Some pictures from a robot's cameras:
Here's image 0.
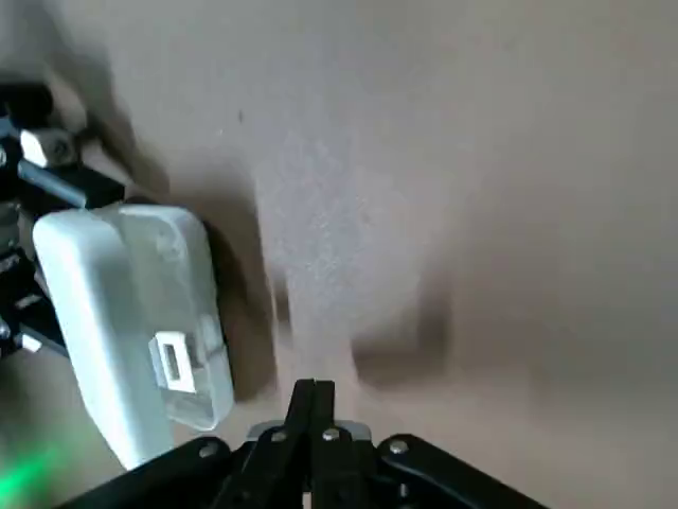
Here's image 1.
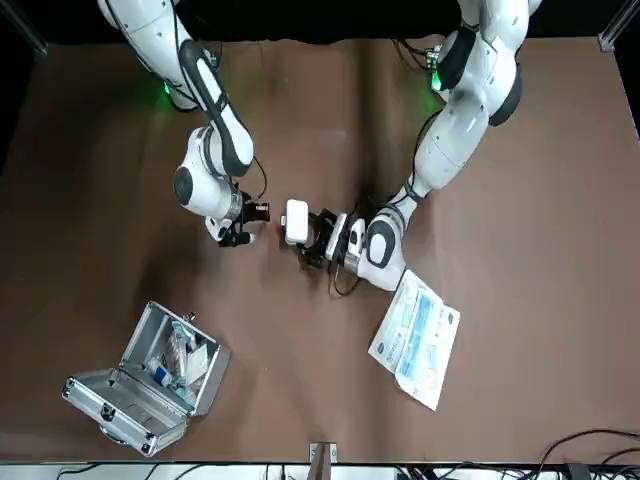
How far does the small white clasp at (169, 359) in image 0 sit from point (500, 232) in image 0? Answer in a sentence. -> The segment joining point (500, 232) in image 0 and the small white clasp at (169, 359) in image 0 has a length of 14.7 cm.
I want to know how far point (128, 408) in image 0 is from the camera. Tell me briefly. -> Point (128, 408) in image 0 is at a depth of 16.3 cm.
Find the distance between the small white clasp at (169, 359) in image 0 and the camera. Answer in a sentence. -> The camera sees the small white clasp at (169, 359) in image 0 at a depth of 18.1 cm.
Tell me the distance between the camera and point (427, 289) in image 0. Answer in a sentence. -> The camera is separated from point (427, 289) in image 0 by 14.1 cm.
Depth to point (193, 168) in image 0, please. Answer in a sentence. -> The camera is separated from point (193, 168) in image 0 by 17.4 cm.
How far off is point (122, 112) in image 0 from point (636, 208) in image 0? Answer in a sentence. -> Measured in 3D, the distance from point (636, 208) in image 0 to point (122, 112) in image 0 is 19.7 cm.
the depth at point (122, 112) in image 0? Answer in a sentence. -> Along the camera's viewing axis, point (122, 112) in image 0 is 18.2 cm out.
